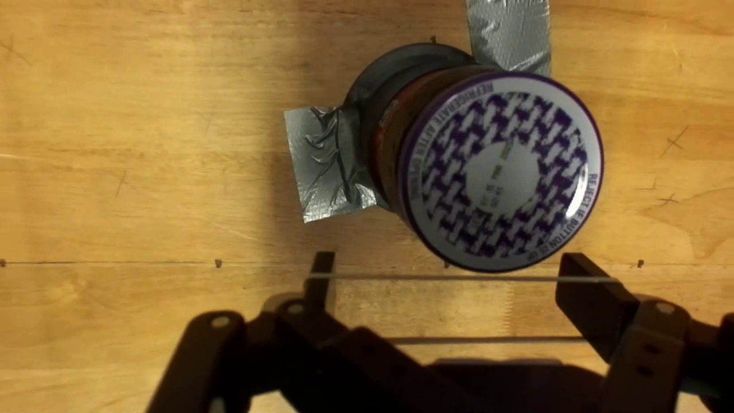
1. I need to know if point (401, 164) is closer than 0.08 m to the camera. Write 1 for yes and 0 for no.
0
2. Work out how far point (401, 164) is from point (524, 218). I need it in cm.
Roughly 4.3 cm.
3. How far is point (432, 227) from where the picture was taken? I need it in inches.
Roughly 5.2 in.
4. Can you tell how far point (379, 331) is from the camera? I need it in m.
Roughly 0.299 m.
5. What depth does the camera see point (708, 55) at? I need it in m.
Roughly 0.259 m.
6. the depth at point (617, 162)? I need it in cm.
Roughly 27.4 cm.
